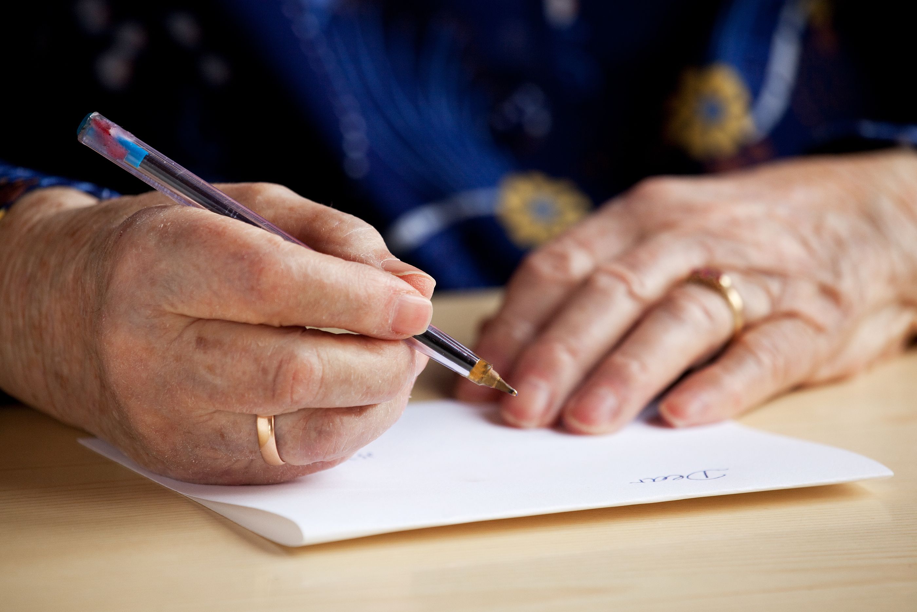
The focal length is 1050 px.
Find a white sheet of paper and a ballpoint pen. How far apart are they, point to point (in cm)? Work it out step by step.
White sheet of paper: pixel (514, 472), depth ≈ 27.2 cm
Ballpoint pen: pixel (231, 208), depth ≈ 25.0 cm
Difference across the image ≈ 9.5 cm
Depth difference = 27.2 − 25.0 = 2.2 cm
Distance = √(difference across the image² + depth difference²) = √(9.5² + 2.2²) = 9.8 cm
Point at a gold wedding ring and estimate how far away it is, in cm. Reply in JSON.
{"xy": [723, 290], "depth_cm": 35.3}
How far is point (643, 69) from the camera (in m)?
0.521
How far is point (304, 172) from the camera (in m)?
0.462
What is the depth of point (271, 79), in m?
0.438
